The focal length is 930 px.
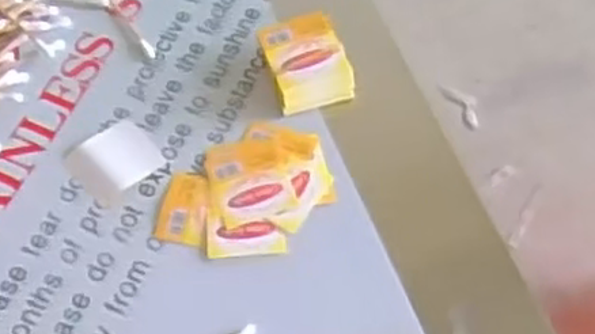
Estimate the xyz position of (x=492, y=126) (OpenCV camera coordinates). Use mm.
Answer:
(217, -45, 1034)

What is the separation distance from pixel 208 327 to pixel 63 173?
12.1 cm

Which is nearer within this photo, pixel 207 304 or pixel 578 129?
pixel 207 304

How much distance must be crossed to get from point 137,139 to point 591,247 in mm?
609

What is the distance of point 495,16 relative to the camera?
113.6 cm

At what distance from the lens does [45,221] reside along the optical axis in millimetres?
482

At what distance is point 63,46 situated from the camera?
1.750ft

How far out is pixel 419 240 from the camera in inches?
18.27

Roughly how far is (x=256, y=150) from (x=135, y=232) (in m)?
0.076

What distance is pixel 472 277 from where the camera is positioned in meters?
0.452

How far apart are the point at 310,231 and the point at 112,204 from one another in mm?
105

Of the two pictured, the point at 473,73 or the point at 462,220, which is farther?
the point at 473,73

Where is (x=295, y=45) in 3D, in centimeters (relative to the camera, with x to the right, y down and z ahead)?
(-0.1, -6.6, 50.3)

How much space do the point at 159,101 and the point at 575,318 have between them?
0.603 meters

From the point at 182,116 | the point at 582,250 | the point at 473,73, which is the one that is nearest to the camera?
the point at 182,116

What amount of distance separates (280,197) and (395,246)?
0.064m

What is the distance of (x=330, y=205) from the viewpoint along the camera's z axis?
476 mm

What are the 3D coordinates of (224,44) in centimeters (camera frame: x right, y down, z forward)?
(-4.2, -7.0, 53.2)

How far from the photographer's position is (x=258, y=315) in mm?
448

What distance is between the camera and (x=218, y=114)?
0.509 meters

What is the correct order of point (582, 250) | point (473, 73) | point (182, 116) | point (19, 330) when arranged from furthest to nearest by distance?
point (473, 73), point (582, 250), point (182, 116), point (19, 330)

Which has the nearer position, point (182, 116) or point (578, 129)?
point (182, 116)

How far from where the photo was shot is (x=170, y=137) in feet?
1.648
